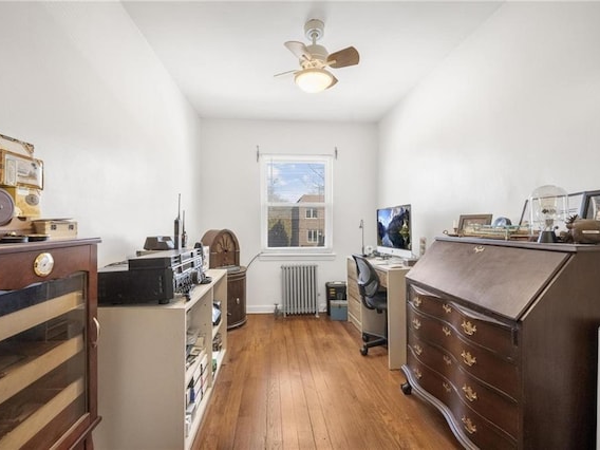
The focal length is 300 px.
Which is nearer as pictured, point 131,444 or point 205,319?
point 131,444

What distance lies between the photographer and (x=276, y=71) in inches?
112

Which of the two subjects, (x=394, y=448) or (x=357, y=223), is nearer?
(x=394, y=448)

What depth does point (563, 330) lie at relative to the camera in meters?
1.26

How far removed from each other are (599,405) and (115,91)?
9.58ft

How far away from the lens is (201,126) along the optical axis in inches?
161

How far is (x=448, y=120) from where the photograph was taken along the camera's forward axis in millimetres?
2700

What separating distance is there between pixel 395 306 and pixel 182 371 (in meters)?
1.83

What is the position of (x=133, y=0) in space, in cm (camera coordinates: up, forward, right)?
(148, 192, -110)

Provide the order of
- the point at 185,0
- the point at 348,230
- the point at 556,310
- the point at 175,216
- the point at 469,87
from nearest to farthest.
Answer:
the point at 556,310, the point at 185,0, the point at 469,87, the point at 175,216, the point at 348,230

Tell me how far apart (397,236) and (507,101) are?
4.95ft

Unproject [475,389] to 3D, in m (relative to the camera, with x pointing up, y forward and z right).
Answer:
(-0.79, 1.46, 0.85)

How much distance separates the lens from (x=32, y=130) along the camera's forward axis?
4.03ft

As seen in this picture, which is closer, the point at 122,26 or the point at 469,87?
the point at 122,26

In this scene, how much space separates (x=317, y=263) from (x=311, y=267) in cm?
16

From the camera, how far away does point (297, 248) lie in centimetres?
433

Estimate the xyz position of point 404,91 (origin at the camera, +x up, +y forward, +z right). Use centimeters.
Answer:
(150, 337, 117)

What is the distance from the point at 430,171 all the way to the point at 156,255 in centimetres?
261

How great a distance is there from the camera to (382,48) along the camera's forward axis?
98.6 inches

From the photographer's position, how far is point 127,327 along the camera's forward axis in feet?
4.83

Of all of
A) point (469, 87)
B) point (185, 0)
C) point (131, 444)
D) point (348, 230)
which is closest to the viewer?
point (131, 444)

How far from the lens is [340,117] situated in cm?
411

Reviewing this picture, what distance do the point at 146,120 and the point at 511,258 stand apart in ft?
8.64
